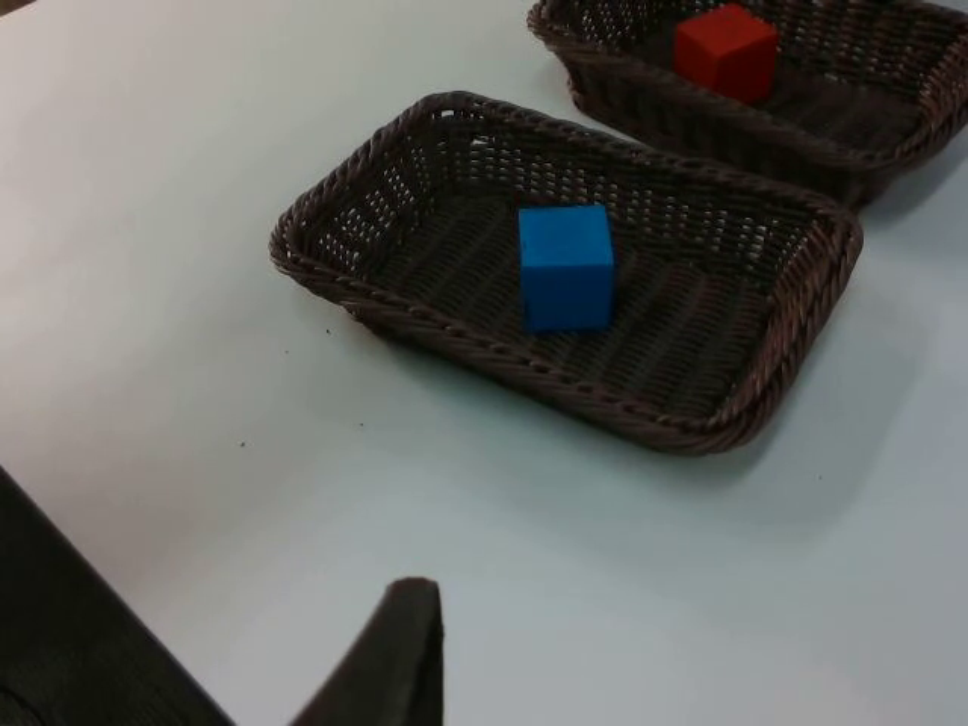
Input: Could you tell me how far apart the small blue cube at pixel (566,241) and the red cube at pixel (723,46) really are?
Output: 216 mm
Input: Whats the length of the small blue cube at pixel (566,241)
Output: 69 mm
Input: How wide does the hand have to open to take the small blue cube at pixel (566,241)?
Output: 49 mm
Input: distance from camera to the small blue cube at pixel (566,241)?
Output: 500 mm
